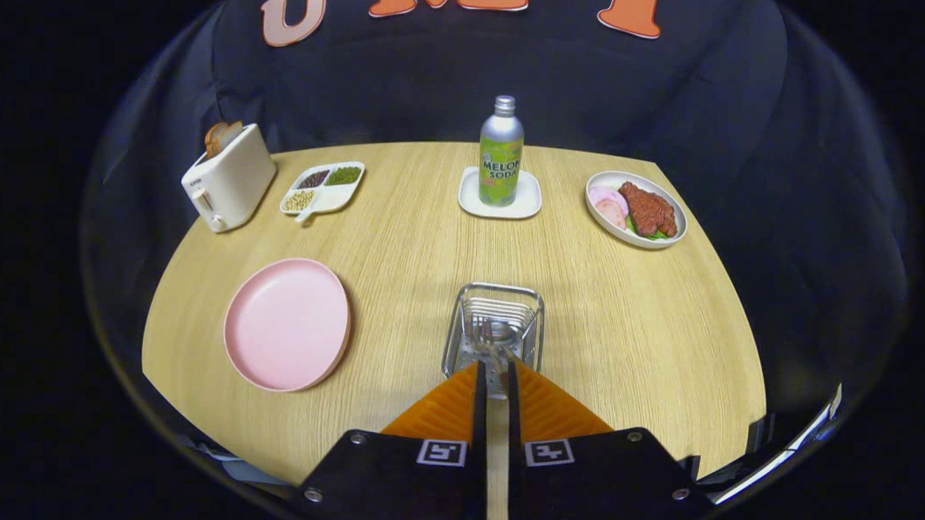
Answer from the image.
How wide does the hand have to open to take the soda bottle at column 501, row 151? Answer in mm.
Roughly 56 mm

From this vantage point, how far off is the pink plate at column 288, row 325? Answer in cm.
Roughly 27.7 cm

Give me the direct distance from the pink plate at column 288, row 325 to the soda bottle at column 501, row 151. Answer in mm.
Roughly 381 mm

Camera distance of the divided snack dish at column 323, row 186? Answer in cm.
Roughly 45.5 cm

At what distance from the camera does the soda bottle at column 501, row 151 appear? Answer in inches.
Roughly 14.0 in

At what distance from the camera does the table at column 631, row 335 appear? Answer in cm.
Roughly 30.7 cm

